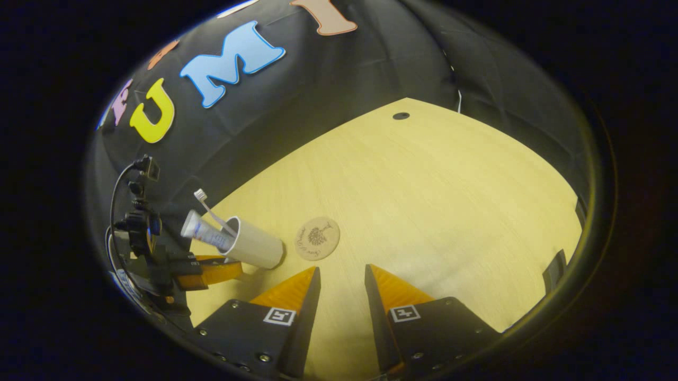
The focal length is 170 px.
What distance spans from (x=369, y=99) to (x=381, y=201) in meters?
0.492

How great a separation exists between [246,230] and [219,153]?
0.508 meters

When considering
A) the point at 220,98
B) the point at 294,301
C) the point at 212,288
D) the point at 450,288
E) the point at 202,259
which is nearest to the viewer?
the point at 294,301

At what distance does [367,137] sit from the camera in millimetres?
470

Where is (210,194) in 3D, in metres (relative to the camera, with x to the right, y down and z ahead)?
(-0.619, 0.000, 0.641)

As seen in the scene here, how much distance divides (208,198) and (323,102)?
71.2cm

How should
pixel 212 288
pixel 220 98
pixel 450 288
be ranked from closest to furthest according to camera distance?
pixel 450 288 → pixel 212 288 → pixel 220 98

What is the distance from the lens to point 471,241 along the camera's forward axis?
0.595 ft

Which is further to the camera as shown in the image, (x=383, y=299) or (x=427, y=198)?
(x=427, y=198)

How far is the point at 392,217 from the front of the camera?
269 mm

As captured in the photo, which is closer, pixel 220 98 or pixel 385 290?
pixel 385 290

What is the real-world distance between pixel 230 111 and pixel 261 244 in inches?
20.82

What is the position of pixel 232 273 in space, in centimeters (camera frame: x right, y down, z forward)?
(-18.0, 15.0, 21.6)

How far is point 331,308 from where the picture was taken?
19.9 centimetres

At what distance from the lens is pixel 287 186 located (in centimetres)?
46.8

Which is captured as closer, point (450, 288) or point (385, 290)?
point (385, 290)

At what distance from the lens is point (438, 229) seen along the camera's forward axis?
0.220 meters

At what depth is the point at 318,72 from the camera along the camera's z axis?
426 millimetres

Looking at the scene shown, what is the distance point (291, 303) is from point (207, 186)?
2.580 feet

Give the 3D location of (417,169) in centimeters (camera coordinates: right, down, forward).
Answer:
(15.6, -5.9, 31.5)

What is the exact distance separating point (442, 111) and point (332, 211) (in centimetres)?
49.1

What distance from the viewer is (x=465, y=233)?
19.4 cm

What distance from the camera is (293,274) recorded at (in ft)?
0.867
